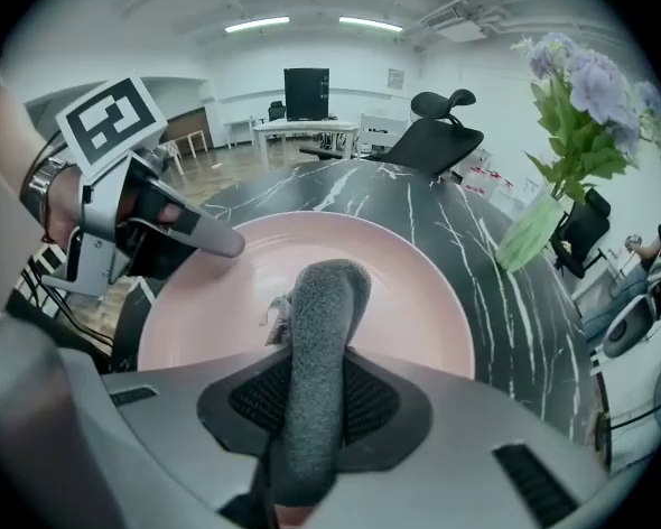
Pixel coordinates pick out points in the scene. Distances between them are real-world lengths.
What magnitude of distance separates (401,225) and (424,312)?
14.9 cm

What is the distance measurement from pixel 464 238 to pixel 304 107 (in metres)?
1.753

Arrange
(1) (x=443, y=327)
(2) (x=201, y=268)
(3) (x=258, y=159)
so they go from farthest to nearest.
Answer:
(3) (x=258, y=159)
(2) (x=201, y=268)
(1) (x=443, y=327)

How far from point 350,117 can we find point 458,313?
5292mm

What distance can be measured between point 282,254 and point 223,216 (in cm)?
14.8

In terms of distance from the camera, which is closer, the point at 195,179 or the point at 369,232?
the point at 369,232

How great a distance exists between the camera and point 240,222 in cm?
22.9

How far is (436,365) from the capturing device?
0.104 m

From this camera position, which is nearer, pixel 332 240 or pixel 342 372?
pixel 342 372

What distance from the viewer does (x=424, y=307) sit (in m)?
0.138

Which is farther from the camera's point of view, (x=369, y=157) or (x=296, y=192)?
(x=369, y=157)

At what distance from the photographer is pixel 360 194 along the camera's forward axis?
30.3 cm

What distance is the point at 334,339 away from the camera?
9.0cm

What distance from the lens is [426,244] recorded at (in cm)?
21.9

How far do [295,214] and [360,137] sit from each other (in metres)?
1.420

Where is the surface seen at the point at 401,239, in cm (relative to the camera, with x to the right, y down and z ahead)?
(7.4, -2.6, 16.8)

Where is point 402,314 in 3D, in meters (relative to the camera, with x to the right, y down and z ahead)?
(0.065, 0.045, 0.143)

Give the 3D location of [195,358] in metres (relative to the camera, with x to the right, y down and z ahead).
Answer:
(-0.107, 0.076, 0.102)

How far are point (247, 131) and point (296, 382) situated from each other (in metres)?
5.939

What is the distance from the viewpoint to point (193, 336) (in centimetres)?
11.1

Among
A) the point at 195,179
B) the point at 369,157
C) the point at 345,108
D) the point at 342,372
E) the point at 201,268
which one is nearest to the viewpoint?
the point at 342,372

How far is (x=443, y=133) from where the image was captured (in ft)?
1.678

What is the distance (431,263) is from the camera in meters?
0.146
